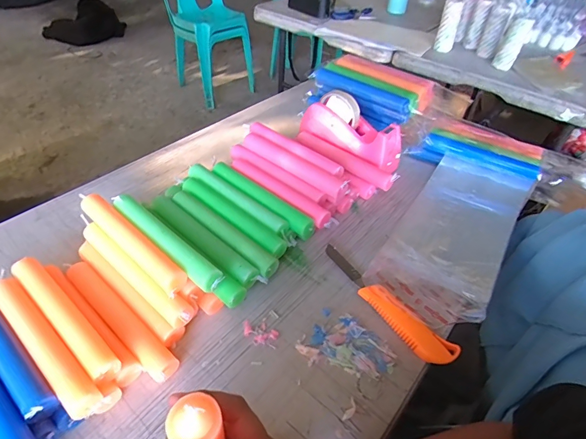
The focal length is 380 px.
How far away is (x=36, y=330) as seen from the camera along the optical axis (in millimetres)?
393

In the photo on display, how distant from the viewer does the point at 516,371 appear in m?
0.540

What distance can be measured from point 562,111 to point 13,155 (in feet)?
7.301

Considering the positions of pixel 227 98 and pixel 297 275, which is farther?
pixel 227 98

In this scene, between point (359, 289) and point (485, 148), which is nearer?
point (359, 289)

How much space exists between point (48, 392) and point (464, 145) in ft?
2.321

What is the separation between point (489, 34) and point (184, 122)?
1617mm

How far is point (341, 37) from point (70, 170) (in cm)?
139.8

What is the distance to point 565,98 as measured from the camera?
3.316 feet

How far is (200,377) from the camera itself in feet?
1.350

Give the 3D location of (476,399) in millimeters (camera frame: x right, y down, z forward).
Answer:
(275, 269, 566)

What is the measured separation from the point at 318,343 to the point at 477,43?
3.523ft

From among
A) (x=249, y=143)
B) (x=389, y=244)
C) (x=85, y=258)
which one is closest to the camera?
(x=85, y=258)

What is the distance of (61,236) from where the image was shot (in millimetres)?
557

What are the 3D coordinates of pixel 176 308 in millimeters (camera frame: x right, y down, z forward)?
(-128, 98, 416)

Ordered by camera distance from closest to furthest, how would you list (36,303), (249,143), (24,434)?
(24,434) → (36,303) → (249,143)

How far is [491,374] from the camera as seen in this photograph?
588mm

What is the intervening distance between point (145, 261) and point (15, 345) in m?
0.146

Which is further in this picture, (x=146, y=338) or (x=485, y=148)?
(x=485, y=148)

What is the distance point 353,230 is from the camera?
1.949ft

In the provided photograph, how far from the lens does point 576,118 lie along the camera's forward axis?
1028 mm

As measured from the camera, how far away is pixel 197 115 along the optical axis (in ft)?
7.241

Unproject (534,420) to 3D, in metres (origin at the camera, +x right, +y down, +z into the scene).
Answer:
(0.193, 0.161, 0.303)
